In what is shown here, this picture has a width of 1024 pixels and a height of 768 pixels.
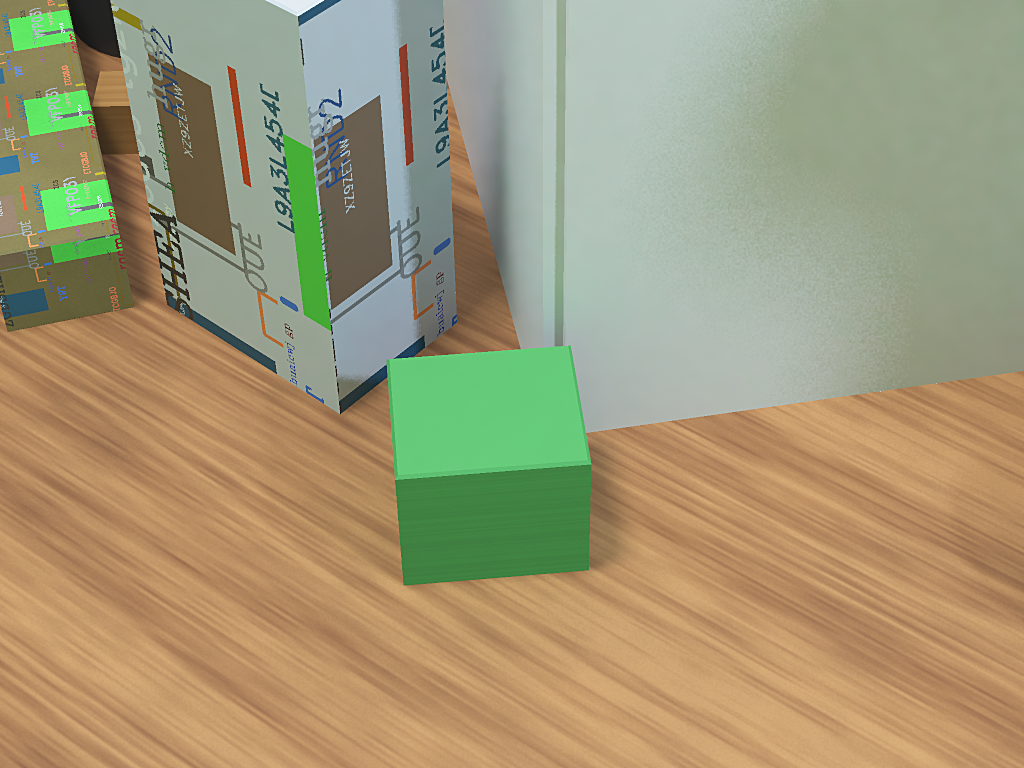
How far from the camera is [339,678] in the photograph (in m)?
0.58

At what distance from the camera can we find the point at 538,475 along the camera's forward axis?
0.57 metres

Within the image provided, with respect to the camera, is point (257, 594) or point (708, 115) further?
point (257, 594)

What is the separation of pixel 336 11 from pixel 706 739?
0.782ft

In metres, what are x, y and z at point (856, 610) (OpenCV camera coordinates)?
(0.107, 0.070, 0.592)

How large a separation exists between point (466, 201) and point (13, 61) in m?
0.19

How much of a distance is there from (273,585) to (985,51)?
0.894ft

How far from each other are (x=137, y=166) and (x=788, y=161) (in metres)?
0.29

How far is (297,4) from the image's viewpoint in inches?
21.46

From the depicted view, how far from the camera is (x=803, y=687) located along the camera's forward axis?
57.1cm

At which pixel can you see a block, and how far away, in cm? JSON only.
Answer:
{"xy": [489, 465], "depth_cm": 56.8}

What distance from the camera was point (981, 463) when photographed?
25.04 inches

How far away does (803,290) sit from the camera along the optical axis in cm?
62.0

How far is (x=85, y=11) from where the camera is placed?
2.630 feet

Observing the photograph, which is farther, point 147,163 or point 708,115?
point 147,163

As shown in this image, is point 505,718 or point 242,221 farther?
point 242,221

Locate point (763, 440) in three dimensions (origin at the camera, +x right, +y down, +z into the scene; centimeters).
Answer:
(8.5, 1.9, 64.5)

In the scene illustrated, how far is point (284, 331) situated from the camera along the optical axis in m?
0.65
